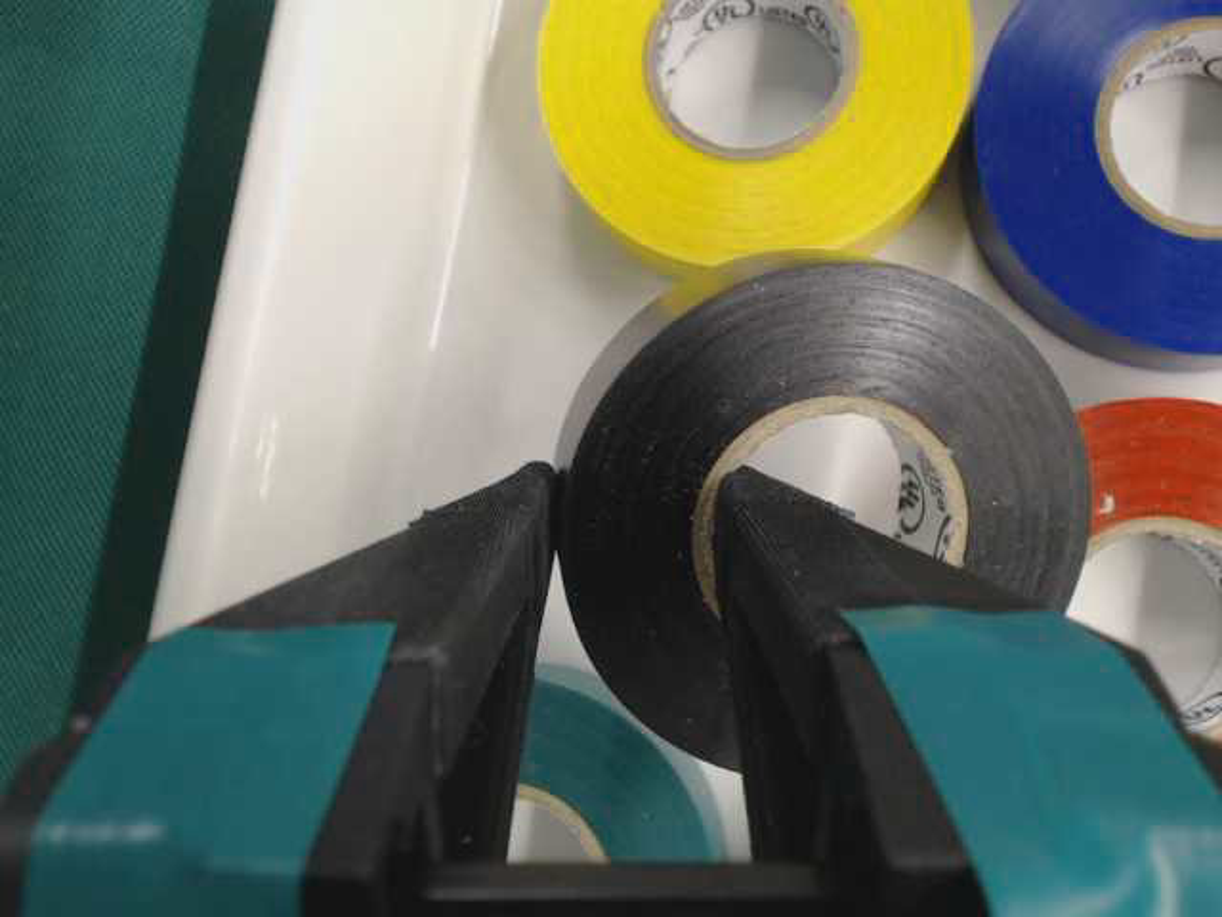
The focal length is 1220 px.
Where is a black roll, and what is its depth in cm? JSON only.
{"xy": [881, 333], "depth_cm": 13.3}
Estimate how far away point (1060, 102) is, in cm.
19.5
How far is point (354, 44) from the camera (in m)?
0.202
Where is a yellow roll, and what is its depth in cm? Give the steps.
Location: (694, 201)
Edges: (550, 136), (953, 136)
Size in the image = 953 - 550 = 403 px
Actual size ~ 6.7 cm
Depth = focal length * actual size / size in the image = 1220 * 6.7 / 403 = 20.3 cm
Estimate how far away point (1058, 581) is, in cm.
13.9
